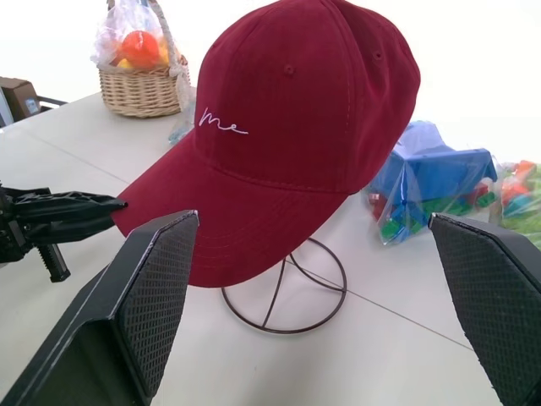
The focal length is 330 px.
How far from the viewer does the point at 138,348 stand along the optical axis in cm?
6.4

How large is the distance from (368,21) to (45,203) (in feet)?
0.856

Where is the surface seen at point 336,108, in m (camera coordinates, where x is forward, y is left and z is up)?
(0.212, -0.045, 0.060)

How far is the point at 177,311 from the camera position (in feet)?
0.282

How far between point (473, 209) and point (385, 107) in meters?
0.392

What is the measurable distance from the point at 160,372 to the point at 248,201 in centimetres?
15.9

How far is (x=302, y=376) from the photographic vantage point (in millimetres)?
323

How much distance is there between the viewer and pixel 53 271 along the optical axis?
0.920 ft

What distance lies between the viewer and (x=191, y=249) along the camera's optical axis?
0.098 metres

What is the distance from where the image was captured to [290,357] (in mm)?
339

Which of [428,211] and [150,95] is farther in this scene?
[150,95]

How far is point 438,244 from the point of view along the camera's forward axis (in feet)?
0.335

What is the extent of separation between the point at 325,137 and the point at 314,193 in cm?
3.7

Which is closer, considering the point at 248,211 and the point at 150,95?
the point at 248,211

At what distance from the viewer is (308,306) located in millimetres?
390

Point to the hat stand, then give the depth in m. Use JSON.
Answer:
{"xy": [273, 302], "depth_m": 0.389}

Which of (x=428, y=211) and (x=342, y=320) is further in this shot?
(x=428, y=211)

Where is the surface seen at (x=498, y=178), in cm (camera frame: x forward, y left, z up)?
(52.9, -37.2, 3.9)
